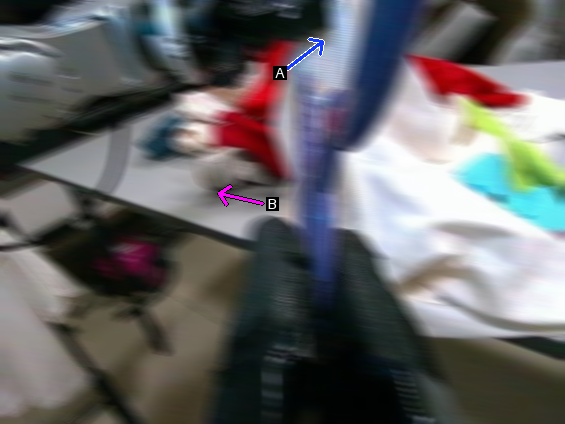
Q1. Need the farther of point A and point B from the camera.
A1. Point B.

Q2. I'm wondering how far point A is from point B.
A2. Approximately 278 millimetres.

